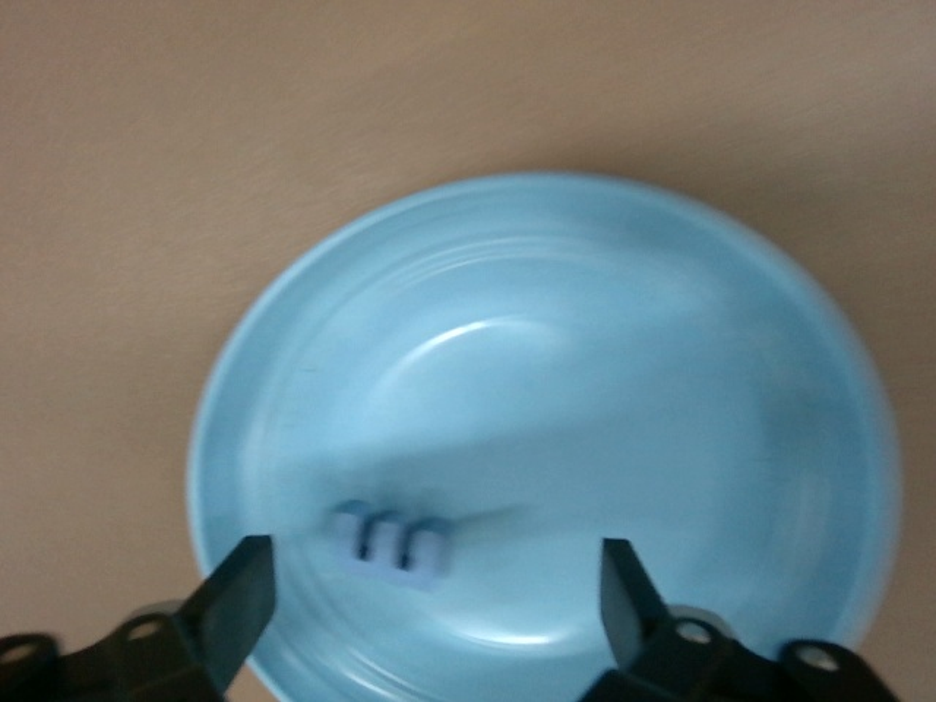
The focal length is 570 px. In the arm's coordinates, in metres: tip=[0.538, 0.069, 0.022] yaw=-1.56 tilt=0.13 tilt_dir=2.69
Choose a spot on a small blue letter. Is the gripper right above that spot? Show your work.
Small blue letter: at (389, 538)
Spot straight below the gripper: (443, 540)
Gap right in the image ≈ -0.017 m
Gap up in the image ≈ 0.000 m
Image right, in the arm's axes = (cos(yaw), sin(yaw)) = (cos(-1.56), sin(-1.56)) = (0.011, -1.000)
Image up, in the arm's axes = (-sin(yaw), cos(yaw)) = (1.000, 0.011)
Move = gap right × image right + gap up × image up = -0.017 × (0.011, -1.000) + 0.000 × (1.000, 0.011) = (0.000, 0.017) m
Target = tip + move = (0.538, 0.069) + (0.000, 0.017) = (0.538, 0.086) m
Length of the move = √(0.000² + 0.017²) = 0.017 m
Lined up (within 0.02 m)? 0.017 < 0.02, so yes
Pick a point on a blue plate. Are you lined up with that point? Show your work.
Blue plate: at (702, 367)
Spot straight below the gripper: (443, 540)
Gap right in the image ≈ 0.080 m
Gap up in the image ≈ 0.055 m
Image right, in the arm's axes = (cos(yaw), sin(yaw)) = (cos(-1.56), sin(-1.56)) = (0.011, -1.000)
Image up, in the arm's axes = (-sin(yaw), cos(yaw)) = (1.000, 0.011)
Move = gap right × image right + gap up × image up = 0.080 × (0.011, -1.000) + 0.055 × (1.000, 0.011) = (0.056, -0.079) m
Target = tip + move = (0.538, 0.069) + (0.056, -0.079) = (0.594, -0.010) m
Length of the move = √(0.056² + (-0.079)²) = 0.097 m
Lined up (within 0.02 m)? 0.097 ≥ 0.02, so no
